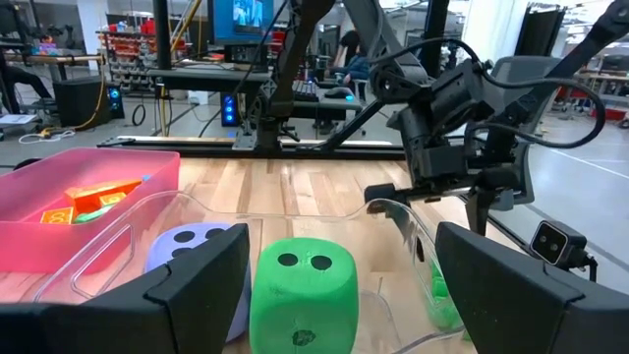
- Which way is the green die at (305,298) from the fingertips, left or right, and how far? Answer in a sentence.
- It comes to 0.7 inches left.
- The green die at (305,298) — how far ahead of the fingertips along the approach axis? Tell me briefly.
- 3.3 inches more.
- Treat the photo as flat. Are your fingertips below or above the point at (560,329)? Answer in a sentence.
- In the photo, the fingertips are above the point at (560,329).
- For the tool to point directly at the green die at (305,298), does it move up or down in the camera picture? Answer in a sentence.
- Move down in the image.
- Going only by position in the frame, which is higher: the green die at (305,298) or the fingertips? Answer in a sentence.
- The fingertips are higher in the frame.
